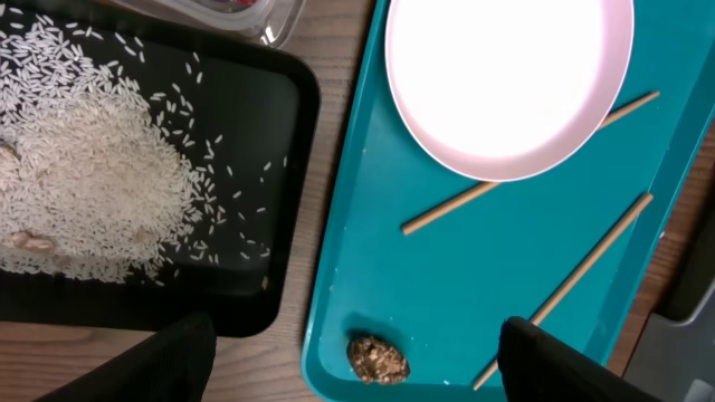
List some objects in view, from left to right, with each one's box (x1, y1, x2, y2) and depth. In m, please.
1. black tray: [0, 0, 320, 336], 0.243 m
2. teal tray: [303, 0, 715, 402], 0.315 m
3. brown rock: [347, 336, 410, 385], 0.285 m
4. pink bowl: [385, 0, 633, 182], 0.273 m
5. wooden stick: [402, 92, 660, 236], 0.293 m
6. wooden stick: [474, 193, 654, 391], 0.333 m

